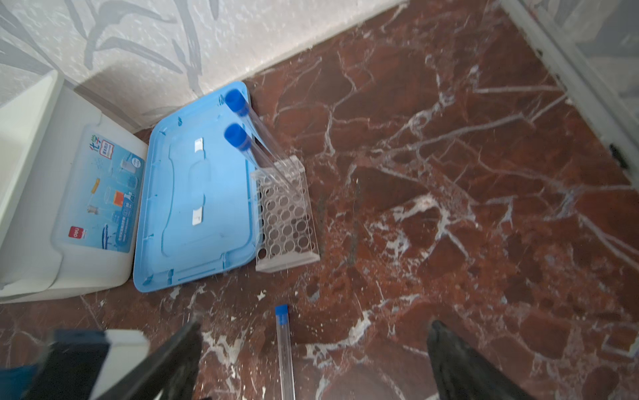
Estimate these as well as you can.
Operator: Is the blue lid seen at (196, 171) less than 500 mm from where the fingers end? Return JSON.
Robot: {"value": true}
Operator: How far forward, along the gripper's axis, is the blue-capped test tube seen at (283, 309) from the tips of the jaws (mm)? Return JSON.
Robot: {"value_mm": 131}
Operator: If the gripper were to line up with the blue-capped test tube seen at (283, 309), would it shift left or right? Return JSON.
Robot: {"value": "left"}
